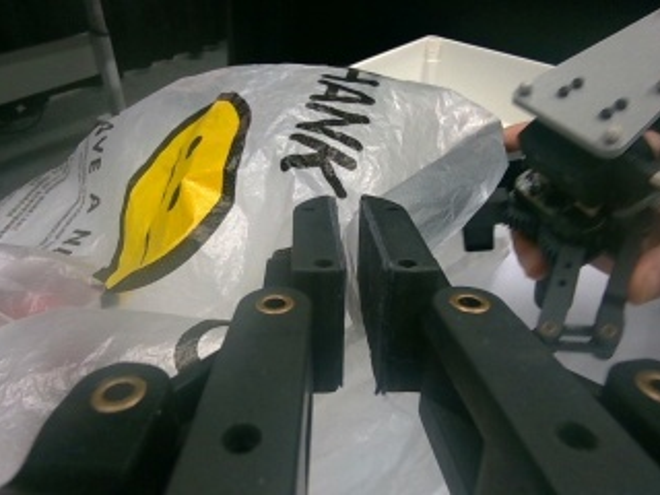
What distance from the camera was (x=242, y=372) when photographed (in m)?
0.06

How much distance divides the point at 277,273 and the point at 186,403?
1.40 inches

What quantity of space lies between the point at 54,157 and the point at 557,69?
1882 mm

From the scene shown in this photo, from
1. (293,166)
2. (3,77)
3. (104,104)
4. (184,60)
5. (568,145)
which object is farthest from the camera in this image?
(184,60)

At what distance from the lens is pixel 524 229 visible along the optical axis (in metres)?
0.25

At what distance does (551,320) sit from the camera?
206 mm

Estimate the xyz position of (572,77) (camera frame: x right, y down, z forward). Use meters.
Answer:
(0.108, -0.076, 0.202)

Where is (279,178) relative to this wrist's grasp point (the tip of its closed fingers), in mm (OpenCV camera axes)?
(-20, -21, 55)

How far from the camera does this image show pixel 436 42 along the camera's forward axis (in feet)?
1.82

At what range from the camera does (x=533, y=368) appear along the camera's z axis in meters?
0.06

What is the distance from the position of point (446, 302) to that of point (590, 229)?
175 millimetres

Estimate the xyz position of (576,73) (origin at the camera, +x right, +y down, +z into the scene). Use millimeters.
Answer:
(110, -78, 202)

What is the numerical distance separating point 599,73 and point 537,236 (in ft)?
0.28

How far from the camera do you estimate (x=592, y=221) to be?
21.8 cm

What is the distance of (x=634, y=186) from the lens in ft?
0.67

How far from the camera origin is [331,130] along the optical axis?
166mm

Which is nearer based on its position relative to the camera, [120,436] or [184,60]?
[120,436]

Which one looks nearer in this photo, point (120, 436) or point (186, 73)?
point (120, 436)

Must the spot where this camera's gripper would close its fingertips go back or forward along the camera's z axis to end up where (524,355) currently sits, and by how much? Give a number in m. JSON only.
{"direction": "back", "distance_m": 0.044}

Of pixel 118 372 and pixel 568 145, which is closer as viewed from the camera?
pixel 118 372

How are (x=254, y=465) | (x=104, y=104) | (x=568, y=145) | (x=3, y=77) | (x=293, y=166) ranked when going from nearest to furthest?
(x=254, y=465)
(x=293, y=166)
(x=568, y=145)
(x=3, y=77)
(x=104, y=104)

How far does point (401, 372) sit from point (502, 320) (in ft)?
0.08

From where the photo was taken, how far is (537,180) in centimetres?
24.1

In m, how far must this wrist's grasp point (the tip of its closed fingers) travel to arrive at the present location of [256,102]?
0.10

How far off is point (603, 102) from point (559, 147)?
2.8 cm

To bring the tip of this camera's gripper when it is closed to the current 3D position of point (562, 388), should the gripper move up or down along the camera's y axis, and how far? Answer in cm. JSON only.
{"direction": "down", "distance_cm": 2.3}

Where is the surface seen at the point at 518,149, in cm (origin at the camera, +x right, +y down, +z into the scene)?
(10.3, -5.4, 24.8)
